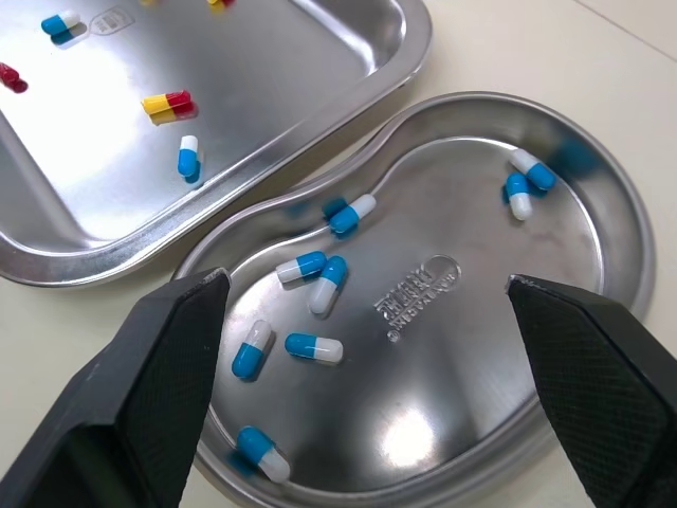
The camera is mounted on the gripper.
The surface at <168, 147> has a depth from the camera of 190 mm.
The surface at <315, 218> appears at a camera distance of 164 mm.
Ranking the surface at <454, 112> and the surface at <179, 310> by depth, the farther comes out as the surface at <454, 112>.
Along the camera's viewing axis, the surface at <305, 21> is 221 mm out.
From where the picture was taken, the surface at <156, 200> is about 178 mm away.
From the viewpoint of this photo, the surface at <358, 439> is 136 mm away.
Going straight from the surface at <179, 310> to the surface at <454, 112> covers 144 mm.
